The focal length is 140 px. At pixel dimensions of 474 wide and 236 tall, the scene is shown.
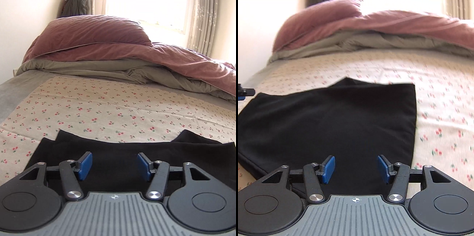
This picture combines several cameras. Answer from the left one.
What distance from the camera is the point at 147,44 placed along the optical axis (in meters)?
0.565

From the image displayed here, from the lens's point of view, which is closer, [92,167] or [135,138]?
[92,167]

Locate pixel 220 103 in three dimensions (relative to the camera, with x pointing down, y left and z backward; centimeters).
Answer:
(-8.4, -54.7, -56.3)

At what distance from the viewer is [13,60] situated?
100.5 cm

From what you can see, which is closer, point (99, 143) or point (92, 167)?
point (92, 167)

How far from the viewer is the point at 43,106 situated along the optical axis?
355 millimetres

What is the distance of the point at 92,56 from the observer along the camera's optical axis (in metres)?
0.564

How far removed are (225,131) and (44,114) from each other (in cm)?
57.8

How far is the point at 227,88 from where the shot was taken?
0.544 m

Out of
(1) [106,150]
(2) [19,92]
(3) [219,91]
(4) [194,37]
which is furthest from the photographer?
(4) [194,37]

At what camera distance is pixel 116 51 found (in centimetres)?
54.4

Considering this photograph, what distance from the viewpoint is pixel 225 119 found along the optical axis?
43.3cm

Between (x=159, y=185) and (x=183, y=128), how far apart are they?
32.8 centimetres

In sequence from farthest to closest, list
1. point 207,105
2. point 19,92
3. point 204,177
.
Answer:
point 207,105 → point 19,92 → point 204,177

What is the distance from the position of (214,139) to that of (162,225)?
38.3 cm

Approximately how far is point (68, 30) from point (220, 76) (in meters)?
0.816

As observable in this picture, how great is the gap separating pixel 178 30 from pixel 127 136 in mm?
2418

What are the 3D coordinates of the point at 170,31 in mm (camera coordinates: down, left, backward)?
(-1508, -905, -1857)

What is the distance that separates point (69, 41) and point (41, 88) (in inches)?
11.53

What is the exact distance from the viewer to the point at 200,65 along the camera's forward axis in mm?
542

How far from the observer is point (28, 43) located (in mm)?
1186

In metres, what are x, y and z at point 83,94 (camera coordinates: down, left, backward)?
(-0.076, 0.110, -0.426)

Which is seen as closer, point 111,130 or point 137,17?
point 111,130
